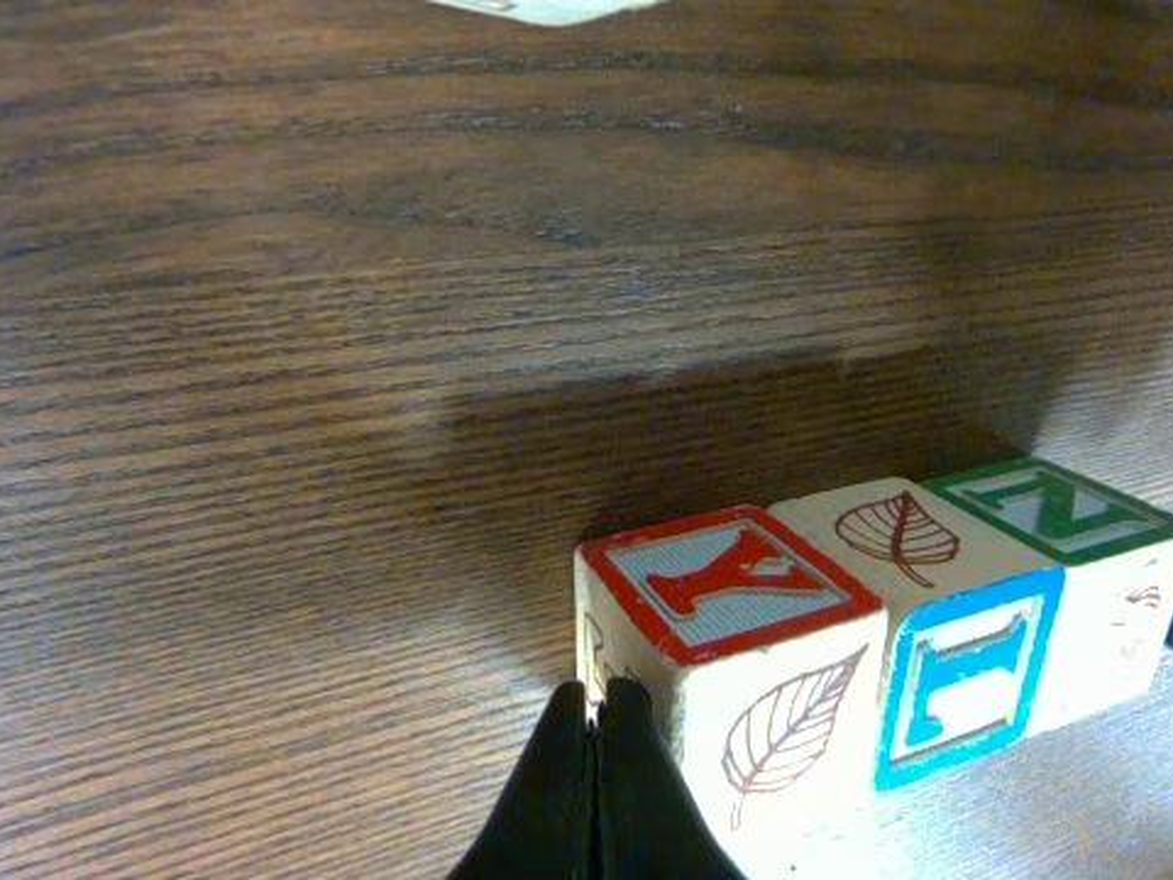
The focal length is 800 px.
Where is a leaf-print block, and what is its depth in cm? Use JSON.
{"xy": [968, 587], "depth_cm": 10.0}
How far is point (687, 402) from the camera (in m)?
0.110
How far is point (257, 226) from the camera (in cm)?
8.2
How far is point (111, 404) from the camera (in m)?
0.082
